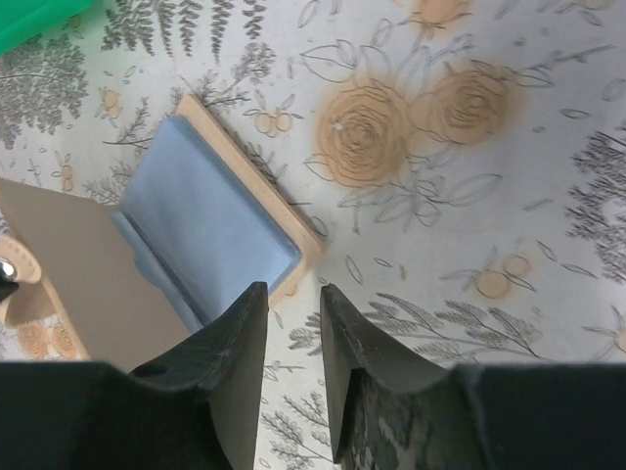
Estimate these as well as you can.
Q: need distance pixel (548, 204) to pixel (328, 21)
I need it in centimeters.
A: roughly 11.2 cm
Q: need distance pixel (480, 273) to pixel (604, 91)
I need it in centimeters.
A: roughly 7.3 cm
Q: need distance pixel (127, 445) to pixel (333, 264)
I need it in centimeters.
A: roughly 15.6 cm
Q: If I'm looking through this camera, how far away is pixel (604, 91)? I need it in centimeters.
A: roughly 14.1 cm
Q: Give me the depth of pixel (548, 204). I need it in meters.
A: roughly 0.152 m
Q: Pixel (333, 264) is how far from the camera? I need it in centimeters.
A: roughly 19.2 cm
